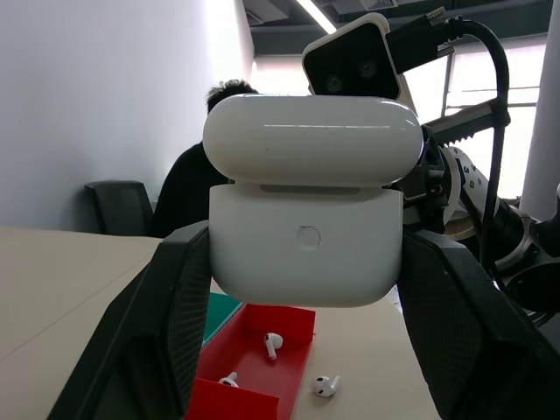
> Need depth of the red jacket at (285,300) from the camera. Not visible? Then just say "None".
None
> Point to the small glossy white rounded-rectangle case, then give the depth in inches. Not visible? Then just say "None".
(306,240), 3.4 inches
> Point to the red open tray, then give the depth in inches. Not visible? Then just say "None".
(262,351), 13.6 inches
